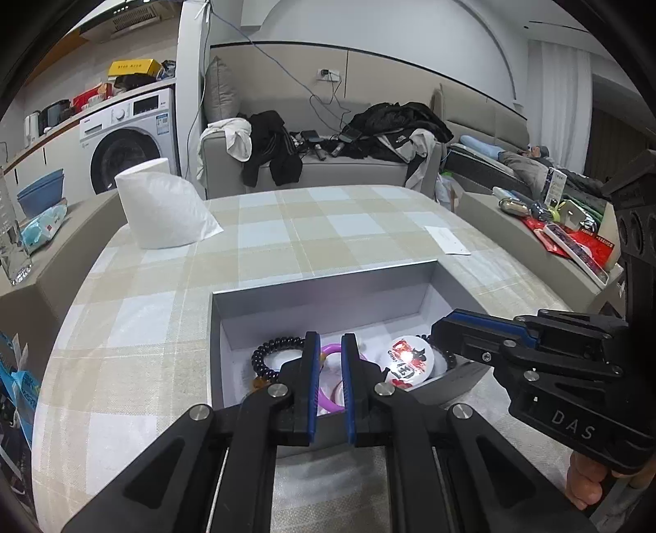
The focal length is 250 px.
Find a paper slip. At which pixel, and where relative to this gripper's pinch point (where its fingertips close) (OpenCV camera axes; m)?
[446, 240], offset (0.192, -0.098, 0.242)

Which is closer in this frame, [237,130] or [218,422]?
[218,422]

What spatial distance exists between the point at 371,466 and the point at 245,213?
40.6cm

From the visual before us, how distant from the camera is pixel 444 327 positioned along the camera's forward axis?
12.7 centimetres

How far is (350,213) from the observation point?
1.394 ft

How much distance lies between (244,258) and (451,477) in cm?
30.1

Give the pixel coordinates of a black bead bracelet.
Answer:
[266, 353]

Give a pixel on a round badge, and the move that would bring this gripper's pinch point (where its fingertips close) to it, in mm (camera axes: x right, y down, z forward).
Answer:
[409,357], offset (63, 24, 49)

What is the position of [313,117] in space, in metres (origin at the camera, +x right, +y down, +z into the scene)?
(-0.095, -1.108, 1.470)

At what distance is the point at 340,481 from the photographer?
0.12m

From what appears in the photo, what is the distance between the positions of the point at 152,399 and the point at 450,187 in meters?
1.84

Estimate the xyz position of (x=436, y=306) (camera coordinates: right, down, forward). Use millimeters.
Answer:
(97, 24, 212)

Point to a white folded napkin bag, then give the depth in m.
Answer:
(164, 209), 0.292 m

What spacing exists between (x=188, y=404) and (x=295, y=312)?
0.362 ft

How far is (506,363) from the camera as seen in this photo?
8.4 centimetres

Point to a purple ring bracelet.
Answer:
(328,351)

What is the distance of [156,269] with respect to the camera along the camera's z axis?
0.28 m

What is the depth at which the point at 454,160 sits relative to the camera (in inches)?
71.02

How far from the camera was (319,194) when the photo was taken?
498 mm

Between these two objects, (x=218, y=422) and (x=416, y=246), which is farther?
(x=416, y=246)

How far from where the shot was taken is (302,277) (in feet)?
0.92

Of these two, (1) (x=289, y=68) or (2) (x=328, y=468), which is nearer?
(2) (x=328, y=468)

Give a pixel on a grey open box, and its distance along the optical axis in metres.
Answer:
(324,287), 0.182 metres
